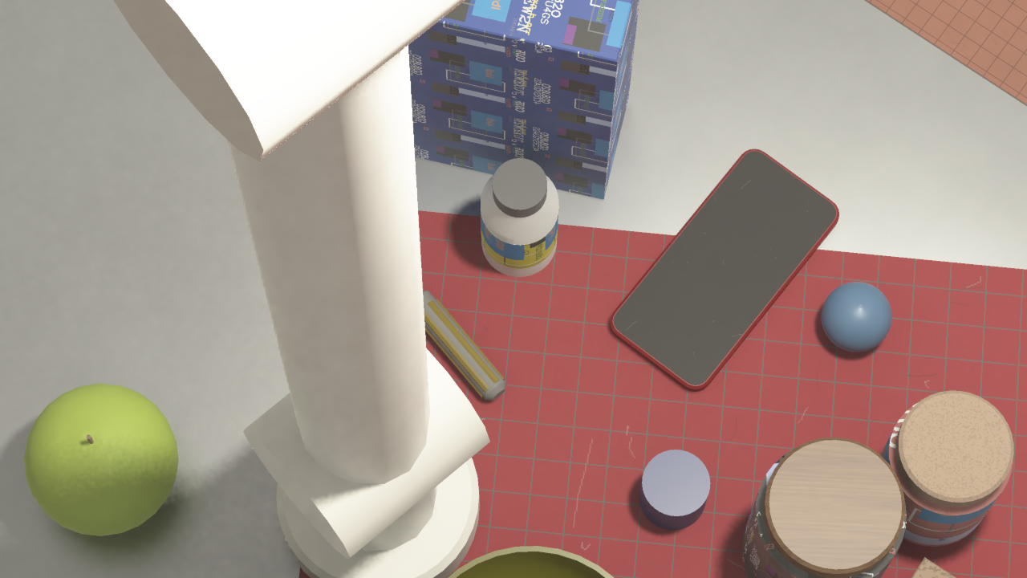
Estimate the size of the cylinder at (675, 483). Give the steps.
Actual size ≈ 4.5 cm
Edges: (664, 529), (683, 451)
Apparent size = √((683 − 664)² + (529 − 451)²) = 80 px
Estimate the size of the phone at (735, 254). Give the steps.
Actual size ≈ 14.2 cm
Edges: (650, 362), (798, 176)
Apparent size = √((798 − 650)² + (362 − 176)²) = 238 px
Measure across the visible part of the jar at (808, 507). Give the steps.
Actual size ≈ 8.0 cm
Edges: (752, 507), (905, 507)
Apparent size = 905 − 752 = 153 px
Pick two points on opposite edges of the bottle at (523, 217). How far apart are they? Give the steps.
Actual size ≈ 4.3 cm
Edges: (481, 217), (558, 217)
Apparent size = 558 − 481 = 77 px
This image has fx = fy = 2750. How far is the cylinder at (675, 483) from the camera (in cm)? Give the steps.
Distance from the camera = focal length × actual size / apparent size = 2750 × 4.5 / 80 = 154.7 cm
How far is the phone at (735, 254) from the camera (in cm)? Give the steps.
Distance from the camera = focal length × actual size / apparent size = 2750 × 14.2 / 238 = 164.1 cm
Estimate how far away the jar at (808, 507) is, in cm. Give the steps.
Distance from the camera = focal length × actual size / apparent size = 2750 × 8.0 / 153 = 143.8 cm
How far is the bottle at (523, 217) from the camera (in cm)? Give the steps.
Distance from the camera = focal length × actual size / apparent size = 2750 × 4.3 / 77 = 153.6 cm
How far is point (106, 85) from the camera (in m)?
1.62
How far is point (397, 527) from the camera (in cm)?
145.8
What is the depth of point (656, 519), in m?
1.53
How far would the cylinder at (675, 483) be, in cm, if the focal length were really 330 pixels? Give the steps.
Distance from the camera = focal length × actual size / apparent size = 330 × 4.5 / 80 = 18.6 cm
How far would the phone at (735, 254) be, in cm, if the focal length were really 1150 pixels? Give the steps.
Distance from the camera = focal length × actual size / apparent size = 1150 × 14.2 / 238 = 68.6 cm
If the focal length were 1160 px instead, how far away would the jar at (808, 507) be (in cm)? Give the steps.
Distance from the camera = focal length × actual size / apparent size = 1160 × 8.0 / 153 = 60.7 cm
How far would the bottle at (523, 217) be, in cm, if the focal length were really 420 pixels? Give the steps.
Distance from the camera = focal length × actual size / apparent size = 420 × 4.3 / 77 = 23.5 cm
